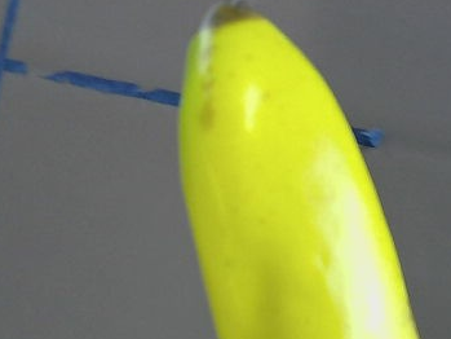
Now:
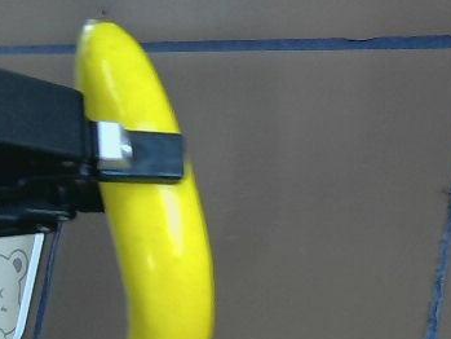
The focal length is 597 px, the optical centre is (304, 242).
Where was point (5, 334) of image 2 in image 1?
out of view
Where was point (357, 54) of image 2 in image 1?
out of view
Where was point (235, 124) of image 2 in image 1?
out of view
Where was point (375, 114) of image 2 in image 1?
out of view
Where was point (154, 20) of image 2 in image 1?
out of view
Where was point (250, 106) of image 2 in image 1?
out of view
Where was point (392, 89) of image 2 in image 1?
out of view
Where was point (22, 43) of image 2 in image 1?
out of view
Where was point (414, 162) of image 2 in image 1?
out of view
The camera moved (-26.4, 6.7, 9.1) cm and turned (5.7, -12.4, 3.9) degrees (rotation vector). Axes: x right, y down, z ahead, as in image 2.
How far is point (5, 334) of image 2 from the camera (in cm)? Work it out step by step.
Match in image 1: out of view, so can't triangulate
Depth by eye ≈ 62.6 cm
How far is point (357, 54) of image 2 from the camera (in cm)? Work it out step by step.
Match in image 1: out of view, so can't triangulate
Depth by eye ≈ 47.4 cm
